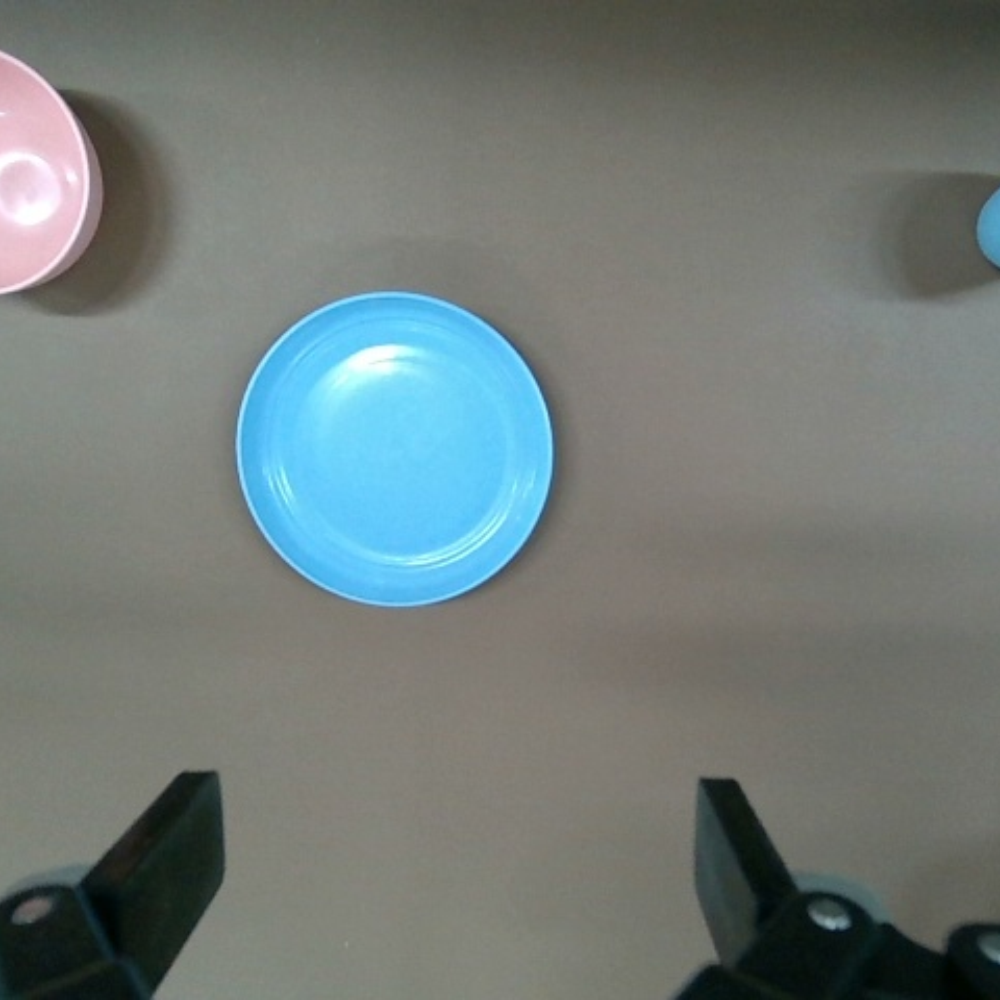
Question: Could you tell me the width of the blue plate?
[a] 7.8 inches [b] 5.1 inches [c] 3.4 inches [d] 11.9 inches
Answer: a

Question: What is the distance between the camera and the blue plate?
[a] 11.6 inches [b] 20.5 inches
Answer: b

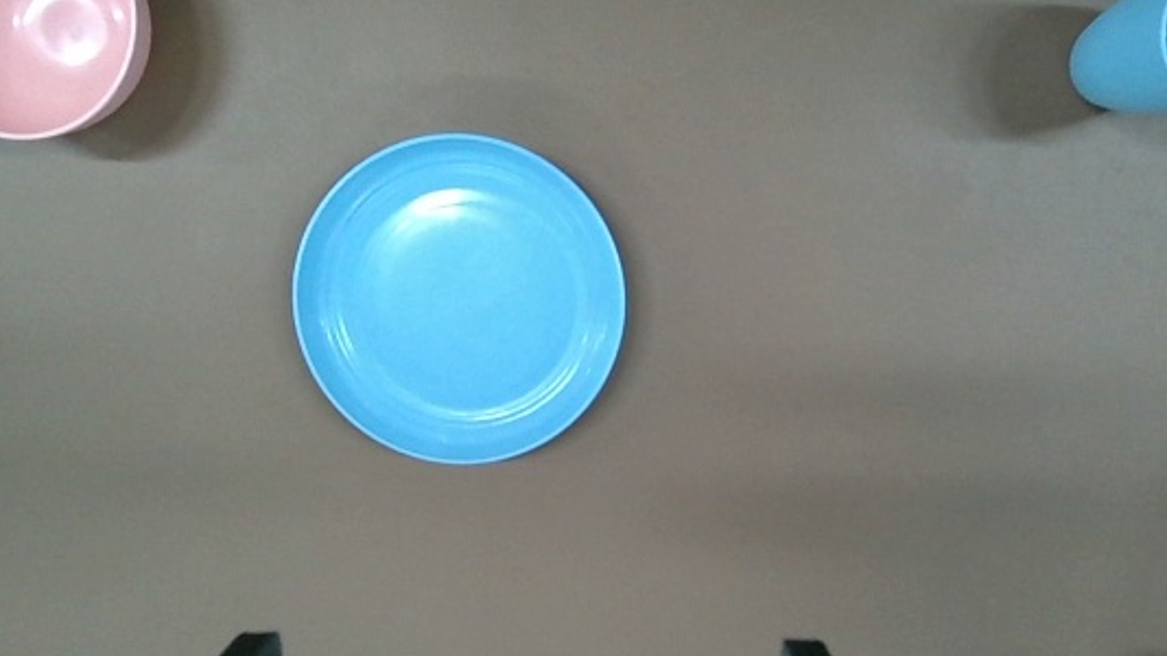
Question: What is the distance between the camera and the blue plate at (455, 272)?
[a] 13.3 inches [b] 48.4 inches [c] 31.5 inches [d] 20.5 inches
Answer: d

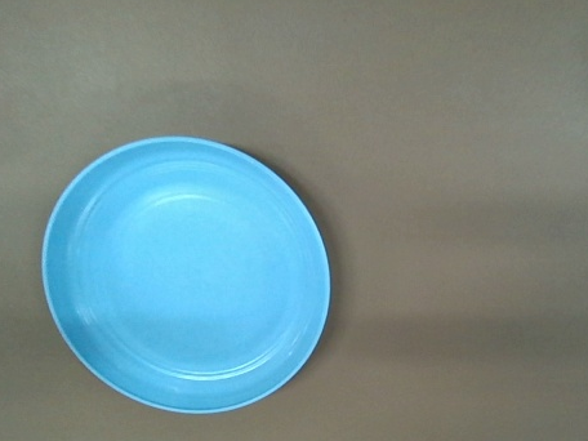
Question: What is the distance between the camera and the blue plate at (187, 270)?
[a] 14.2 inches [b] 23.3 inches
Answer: a

